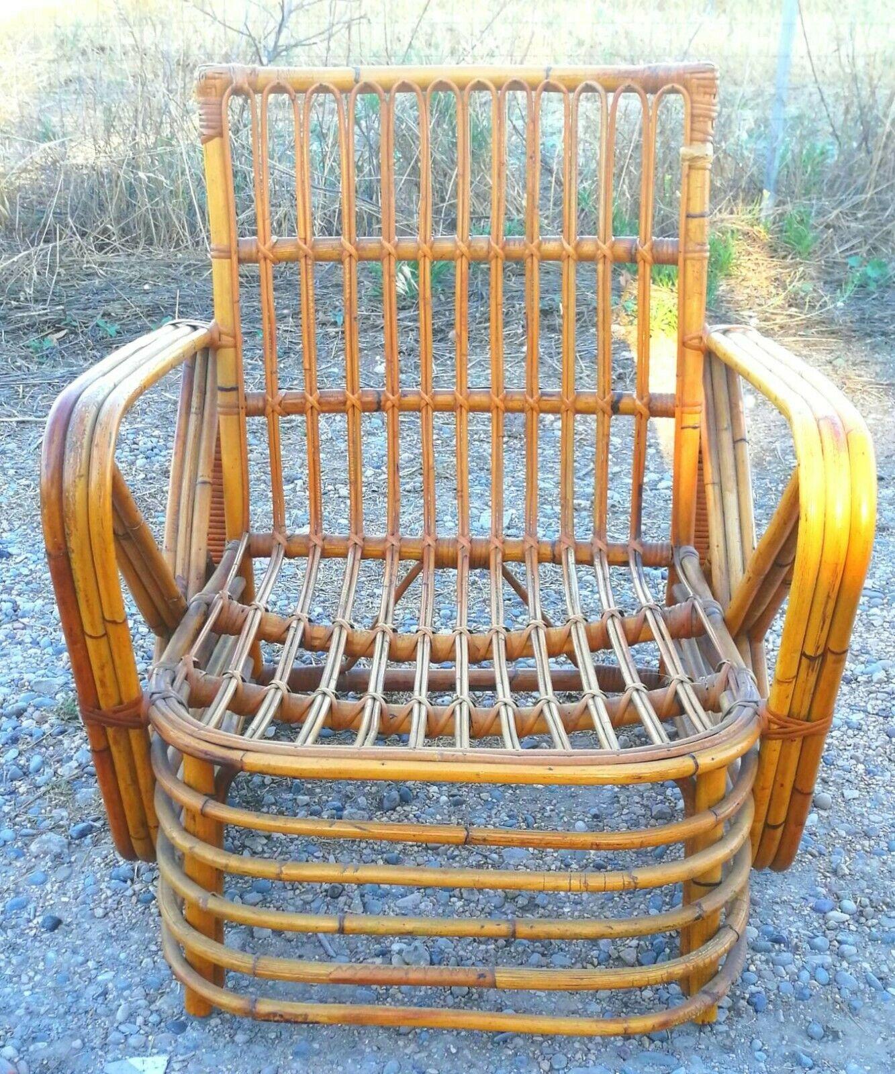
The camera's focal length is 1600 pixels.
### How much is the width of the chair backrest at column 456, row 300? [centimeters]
The span of the chair backrest at column 456, row 300 from edge to edge is 53.4 cm.

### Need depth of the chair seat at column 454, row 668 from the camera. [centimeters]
The estimated depth of the chair seat at column 454, row 668 from the camera is 153.1 cm.

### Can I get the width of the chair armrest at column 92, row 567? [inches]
The true width of the chair armrest at column 92, row 567 is 3.8 in.

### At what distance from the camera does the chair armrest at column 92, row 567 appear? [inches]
In this image, the depth of the chair armrest at column 92, row 567 is roughly 51.6 in.

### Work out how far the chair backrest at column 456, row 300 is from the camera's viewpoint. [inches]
Relative to the camera, the chair backrest at column 456, row 300 sits at a depth of 63.9 in.

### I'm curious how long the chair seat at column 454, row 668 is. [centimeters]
The actual length of the chair seat at column 454, row 668 is close to 55.5 cm.

